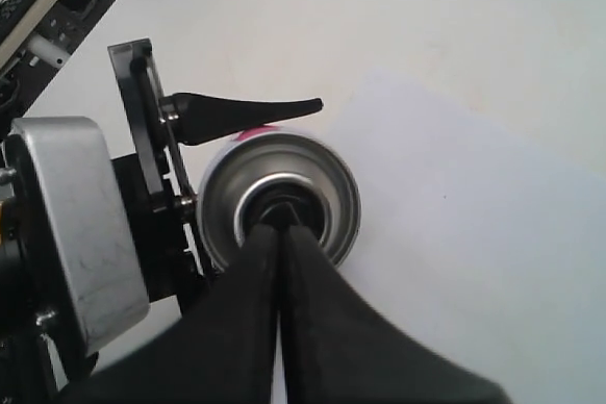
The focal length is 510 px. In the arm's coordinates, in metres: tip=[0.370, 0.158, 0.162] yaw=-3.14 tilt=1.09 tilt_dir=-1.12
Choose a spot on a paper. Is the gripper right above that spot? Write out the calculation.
Paper: at (478, 253)
Where the gripper would land: (512, 387)
Offset right in the picture ≈ -0.003 m
Offset up in the picture ≈ 0.066 m
Picture right, in the arm's axes = (cos(yaw), sin(yaw)) = (cos(-3.14), sin(-3.14)) = (-1.000, -0.002)
Picture up, in the arm's axes = (-sin(yaw), cos(yaw)) = (0.002, -1.000)
Move = offset right × picture right + offset up × picture up = -0.003 × (-1.000, -0.002) + 0.066 × (0.002, -1.000) = (0.003, -0.066) m
Target = tip + move = (0.370, 0.158) + (0.003, -0.066) = (0.373, 0.092) m
Distance to move = √(0.003² + (-0.066)²) = 0.066 m
Lined up (within 0.02 m)? 0.066 ≥ 0.02, so no
